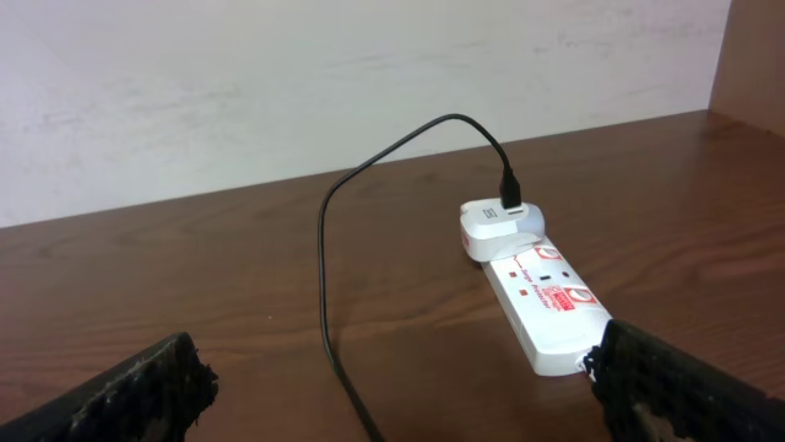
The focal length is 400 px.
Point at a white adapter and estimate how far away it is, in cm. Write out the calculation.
Pixel: (499, 231)
Edge pixels: (461, 234), (544, 222)
Size in the image = sqrt((544 - 461)^2 + (234 - 222)^2) = 84 px
Real size: about 7.0 cm
Depth = focal length * real size / size in the image = 400 * 7.0 / 84 = 33.3 cm
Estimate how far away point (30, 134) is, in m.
0.554
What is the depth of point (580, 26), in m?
0.547
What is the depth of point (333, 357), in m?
0.304
